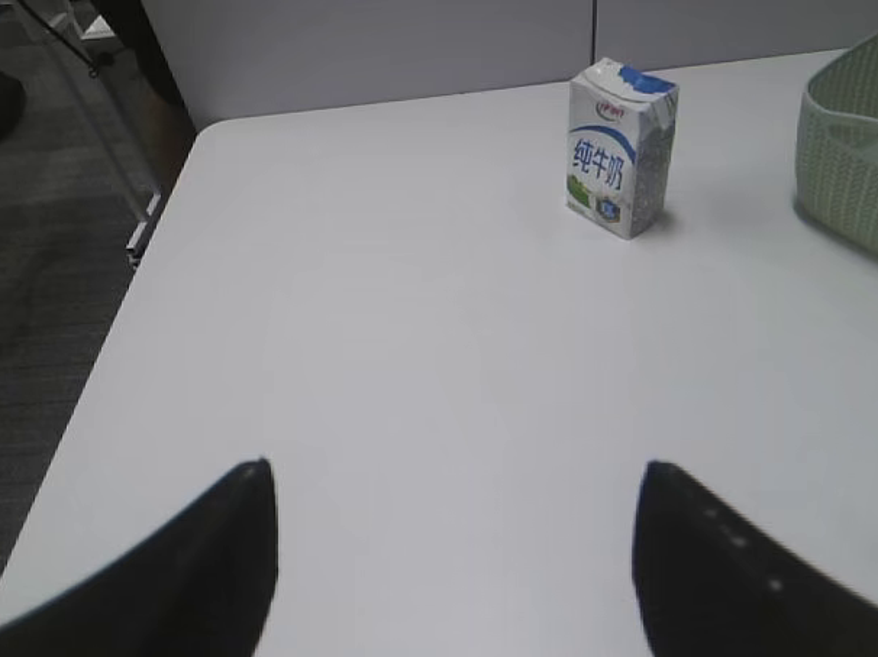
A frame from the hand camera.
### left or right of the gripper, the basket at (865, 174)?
Confirmed: right.

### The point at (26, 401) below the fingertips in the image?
No.

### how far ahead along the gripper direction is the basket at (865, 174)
The basket at (865, 174) is 0.345 m ahead.

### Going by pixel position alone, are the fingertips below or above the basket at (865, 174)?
In the picture, the fingertips are below the basket at (865, 174).

